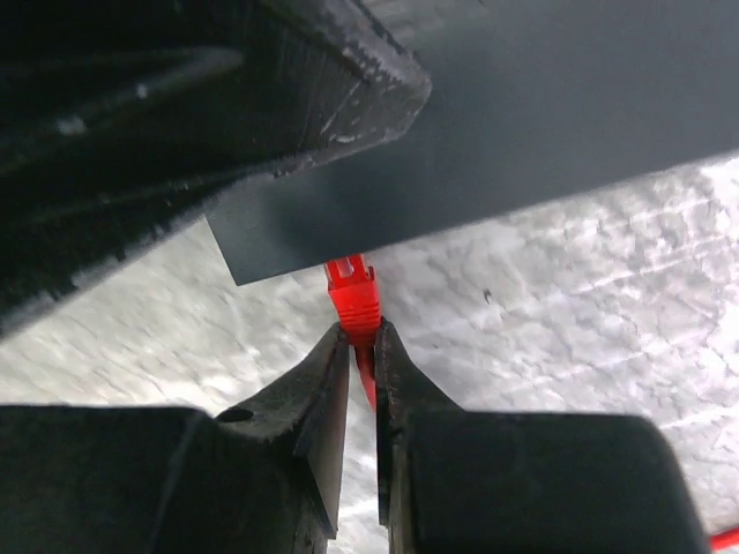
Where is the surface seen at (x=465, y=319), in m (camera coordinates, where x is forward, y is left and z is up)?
(0.152, -0.029, -0.015)

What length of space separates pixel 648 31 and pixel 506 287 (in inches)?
3.09

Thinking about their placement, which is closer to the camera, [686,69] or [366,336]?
[686,69]

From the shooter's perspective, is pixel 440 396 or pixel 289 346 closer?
pixel 440 396

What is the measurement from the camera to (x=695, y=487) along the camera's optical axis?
0.647 feet

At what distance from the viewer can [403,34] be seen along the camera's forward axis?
3.60 inches

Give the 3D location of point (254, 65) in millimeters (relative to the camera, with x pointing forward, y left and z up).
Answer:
(40, 11, 19)

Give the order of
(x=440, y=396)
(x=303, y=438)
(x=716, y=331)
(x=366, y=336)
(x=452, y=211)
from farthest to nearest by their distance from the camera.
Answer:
(x=716, y=331), (x=366, y=336), (x=452, y=211), (x=440, y=396), (x=303, y=438)

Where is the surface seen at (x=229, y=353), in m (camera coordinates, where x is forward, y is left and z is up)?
(0.153, 0.050, -0.027)

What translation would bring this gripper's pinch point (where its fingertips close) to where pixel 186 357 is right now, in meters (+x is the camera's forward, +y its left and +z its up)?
(0.004, 0.059, -0.009)

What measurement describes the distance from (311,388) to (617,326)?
118 mm

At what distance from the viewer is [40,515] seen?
0.030 meters

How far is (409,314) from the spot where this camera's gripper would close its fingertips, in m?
0.017

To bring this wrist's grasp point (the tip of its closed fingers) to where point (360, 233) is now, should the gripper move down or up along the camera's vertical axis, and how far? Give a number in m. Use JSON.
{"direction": "up", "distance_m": 0.028}

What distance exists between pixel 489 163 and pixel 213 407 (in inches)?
5.02

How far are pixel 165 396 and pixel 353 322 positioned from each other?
0.079 metres

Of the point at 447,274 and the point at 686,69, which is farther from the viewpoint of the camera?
the point at 447,274

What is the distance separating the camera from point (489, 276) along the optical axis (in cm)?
14.5

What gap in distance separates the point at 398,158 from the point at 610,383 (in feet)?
0.409

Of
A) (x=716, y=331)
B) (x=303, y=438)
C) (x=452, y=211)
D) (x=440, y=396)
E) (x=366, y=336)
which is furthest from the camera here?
(x=716, y=331)

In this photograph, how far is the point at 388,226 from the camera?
0.110 m

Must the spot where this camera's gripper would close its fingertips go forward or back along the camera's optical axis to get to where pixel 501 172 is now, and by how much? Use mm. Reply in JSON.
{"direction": "back", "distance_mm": 46}

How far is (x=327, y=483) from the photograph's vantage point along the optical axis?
0.079m

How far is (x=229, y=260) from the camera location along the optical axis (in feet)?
0.373

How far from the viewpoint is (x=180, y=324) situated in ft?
0.483

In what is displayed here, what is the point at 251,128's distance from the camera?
1.93 inches
